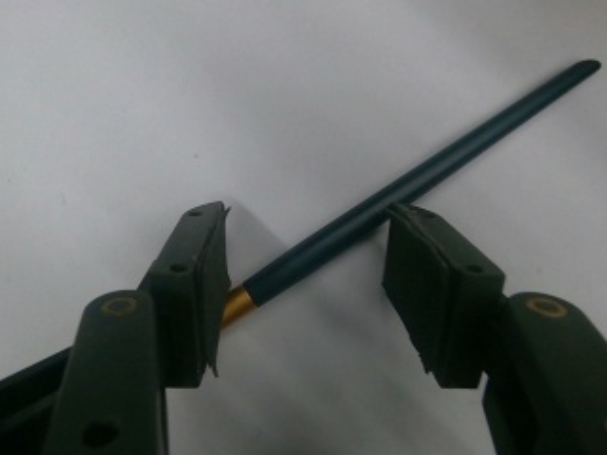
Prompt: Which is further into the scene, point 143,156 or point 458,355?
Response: point 143,156

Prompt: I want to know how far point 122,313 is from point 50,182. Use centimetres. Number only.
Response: 6.4

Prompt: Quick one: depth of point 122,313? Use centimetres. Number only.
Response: 5.9

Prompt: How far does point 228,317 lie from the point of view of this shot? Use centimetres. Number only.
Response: 10.1

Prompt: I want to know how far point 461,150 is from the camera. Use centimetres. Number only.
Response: 11.0

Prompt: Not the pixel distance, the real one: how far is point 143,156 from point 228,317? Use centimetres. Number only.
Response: 4.8

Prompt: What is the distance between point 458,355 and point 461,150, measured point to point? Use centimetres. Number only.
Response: 6.0

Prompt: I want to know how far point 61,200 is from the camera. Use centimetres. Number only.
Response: 10.3

